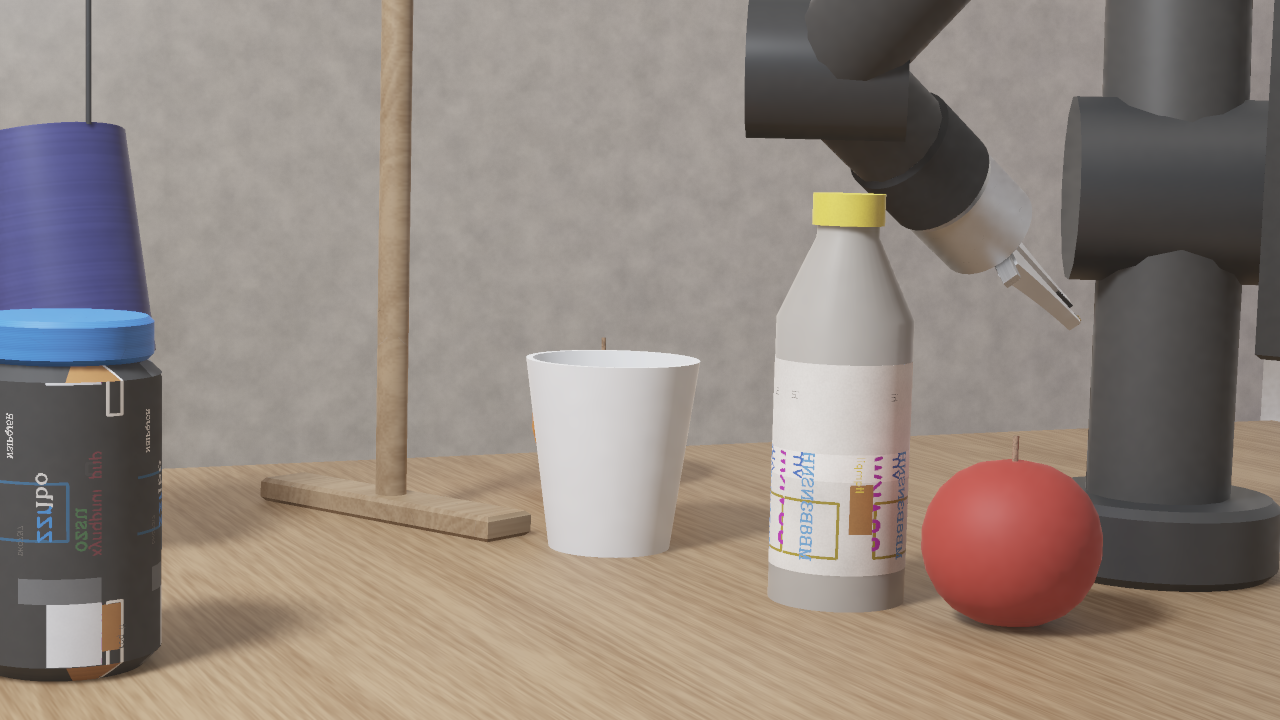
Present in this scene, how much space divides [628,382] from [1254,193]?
0.930 ft

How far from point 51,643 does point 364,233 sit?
3372mm

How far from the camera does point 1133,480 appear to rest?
933 mm

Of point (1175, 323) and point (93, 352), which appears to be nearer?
point (93, 352)

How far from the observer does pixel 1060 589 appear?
2.661ft

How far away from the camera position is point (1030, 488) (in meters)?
0.81

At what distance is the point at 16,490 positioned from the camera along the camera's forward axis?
706 millimetres

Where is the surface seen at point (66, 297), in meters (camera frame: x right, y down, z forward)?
(-0.238, -0.026, 0.872)

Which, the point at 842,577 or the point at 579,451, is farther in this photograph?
the point at 579,451

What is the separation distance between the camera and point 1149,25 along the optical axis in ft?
3.03

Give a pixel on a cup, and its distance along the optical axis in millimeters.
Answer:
(611, 447), 944 millimeters

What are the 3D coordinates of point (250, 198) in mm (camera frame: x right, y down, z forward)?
(-739, -307, 3988)

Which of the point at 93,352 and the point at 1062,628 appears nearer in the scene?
the point at 93,352

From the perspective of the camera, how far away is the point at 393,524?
3.363 ft

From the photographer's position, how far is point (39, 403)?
0.70m

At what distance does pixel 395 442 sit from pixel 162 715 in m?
0.36

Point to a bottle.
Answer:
[841,419]

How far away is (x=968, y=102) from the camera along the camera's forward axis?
4.33 metres

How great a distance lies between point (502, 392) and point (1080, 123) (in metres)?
3.27
